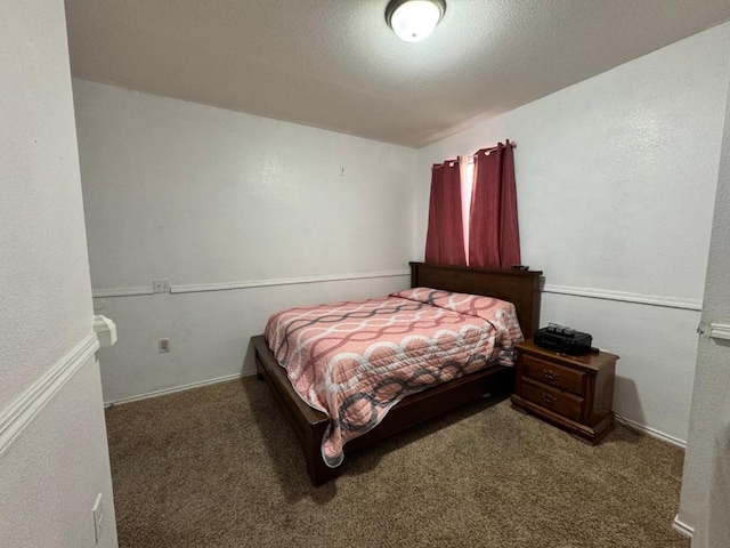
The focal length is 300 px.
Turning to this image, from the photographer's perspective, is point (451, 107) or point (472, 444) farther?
point (451, 107)

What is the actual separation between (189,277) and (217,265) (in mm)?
246

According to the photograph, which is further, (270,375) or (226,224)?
(226,224)

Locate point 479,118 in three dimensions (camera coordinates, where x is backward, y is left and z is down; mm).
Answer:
(-2889, -1122, -1524)

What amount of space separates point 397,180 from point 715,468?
3425 mm

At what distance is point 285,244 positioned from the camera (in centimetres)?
303

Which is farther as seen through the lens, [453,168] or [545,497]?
[453,168]

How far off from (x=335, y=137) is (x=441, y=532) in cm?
330

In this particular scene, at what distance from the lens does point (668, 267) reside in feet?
6.23

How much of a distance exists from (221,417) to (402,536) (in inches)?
60.5

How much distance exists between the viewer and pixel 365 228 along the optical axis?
3504 millimetres

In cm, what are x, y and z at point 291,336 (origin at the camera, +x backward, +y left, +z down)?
(-221, 55, 47)

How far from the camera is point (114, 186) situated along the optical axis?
90.4 inches

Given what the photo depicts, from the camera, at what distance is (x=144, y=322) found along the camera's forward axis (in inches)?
97.1

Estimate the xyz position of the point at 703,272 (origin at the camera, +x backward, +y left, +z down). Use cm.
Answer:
(-177, -202, -1)

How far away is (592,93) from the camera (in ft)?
7.19

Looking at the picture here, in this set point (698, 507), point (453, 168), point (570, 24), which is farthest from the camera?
point (453, 168)

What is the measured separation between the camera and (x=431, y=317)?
98.9 inches

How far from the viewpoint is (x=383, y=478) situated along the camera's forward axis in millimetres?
1618

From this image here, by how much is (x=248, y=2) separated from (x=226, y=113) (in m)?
1.32

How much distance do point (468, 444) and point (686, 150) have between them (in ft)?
7.44

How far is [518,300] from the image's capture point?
2.61m

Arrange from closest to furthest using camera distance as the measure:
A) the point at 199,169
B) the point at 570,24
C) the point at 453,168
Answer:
the point at 570,24, the point at 199,169, the point at 453,168
